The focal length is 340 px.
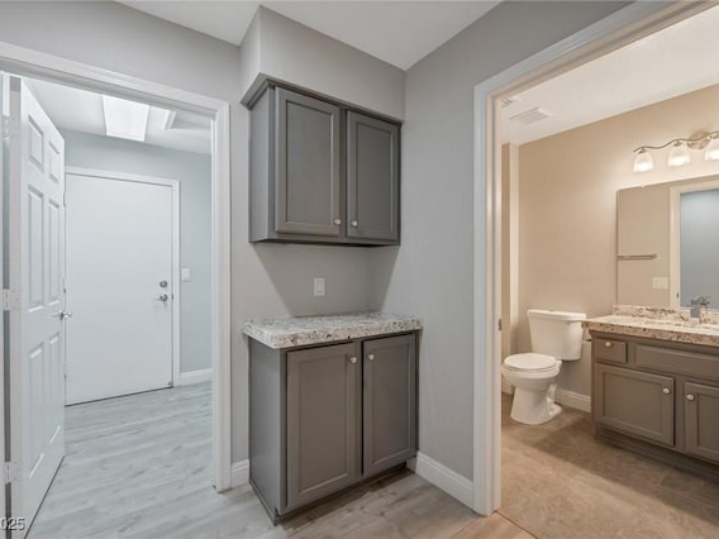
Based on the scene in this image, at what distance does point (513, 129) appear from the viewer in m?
3.11

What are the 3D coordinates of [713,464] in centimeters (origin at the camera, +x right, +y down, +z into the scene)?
(206, 114, 198)

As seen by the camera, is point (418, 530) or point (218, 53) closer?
point (418, 530)

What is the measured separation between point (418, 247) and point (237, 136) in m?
1.26

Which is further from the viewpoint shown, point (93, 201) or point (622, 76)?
point (93, 201)

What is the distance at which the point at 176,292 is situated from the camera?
3.56m

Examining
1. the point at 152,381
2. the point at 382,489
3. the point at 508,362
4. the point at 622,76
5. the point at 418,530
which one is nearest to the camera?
the point at 418,530

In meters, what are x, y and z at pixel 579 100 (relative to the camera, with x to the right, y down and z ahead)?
(1.66, -1.28, 2.57)

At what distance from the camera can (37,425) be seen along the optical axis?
1731mm

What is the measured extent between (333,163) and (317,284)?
78 centimetres

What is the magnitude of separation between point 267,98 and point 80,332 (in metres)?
2.88

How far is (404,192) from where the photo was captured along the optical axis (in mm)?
2212

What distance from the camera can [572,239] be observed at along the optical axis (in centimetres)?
306

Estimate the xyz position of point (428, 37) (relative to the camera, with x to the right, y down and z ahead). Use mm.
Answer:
(386, -1300, 1898)

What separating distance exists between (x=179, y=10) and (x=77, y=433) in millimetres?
2920

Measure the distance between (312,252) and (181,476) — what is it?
1.55 m

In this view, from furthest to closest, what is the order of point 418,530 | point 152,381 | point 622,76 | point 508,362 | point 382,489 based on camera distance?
point 152,381 → point 508,362 → point 622,76 → point 382,489 → point 418,530

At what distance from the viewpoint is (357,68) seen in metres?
2.00

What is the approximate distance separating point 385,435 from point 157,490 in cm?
130

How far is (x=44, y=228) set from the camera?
189 centimetres

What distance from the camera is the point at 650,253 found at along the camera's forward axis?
2.62 m

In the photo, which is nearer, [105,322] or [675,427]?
[675,427]

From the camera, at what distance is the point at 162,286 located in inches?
138
